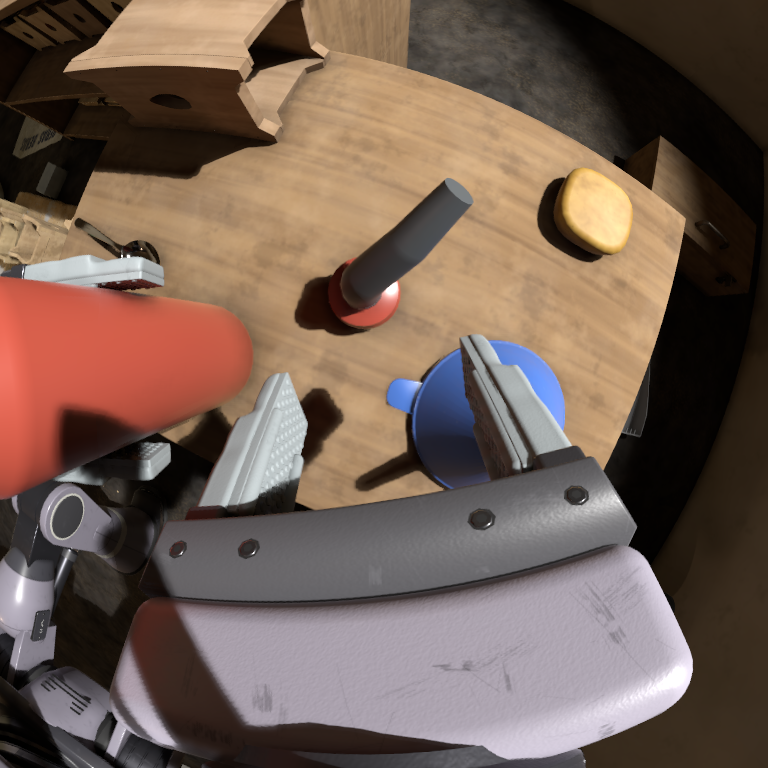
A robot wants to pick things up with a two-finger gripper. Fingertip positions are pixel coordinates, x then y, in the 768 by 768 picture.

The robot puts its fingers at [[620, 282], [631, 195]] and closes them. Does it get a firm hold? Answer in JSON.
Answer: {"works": false, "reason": "slips"}

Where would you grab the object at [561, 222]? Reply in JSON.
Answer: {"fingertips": [[542, 188], [629, 242]]}

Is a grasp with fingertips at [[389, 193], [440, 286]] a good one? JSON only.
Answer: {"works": true}

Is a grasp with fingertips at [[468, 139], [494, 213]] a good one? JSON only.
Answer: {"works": false, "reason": "misses"}

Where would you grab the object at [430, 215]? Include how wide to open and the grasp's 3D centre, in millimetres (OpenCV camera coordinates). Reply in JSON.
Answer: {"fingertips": [[368, 206], [444, 290]], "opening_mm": 56, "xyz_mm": [11, -65, 167]}

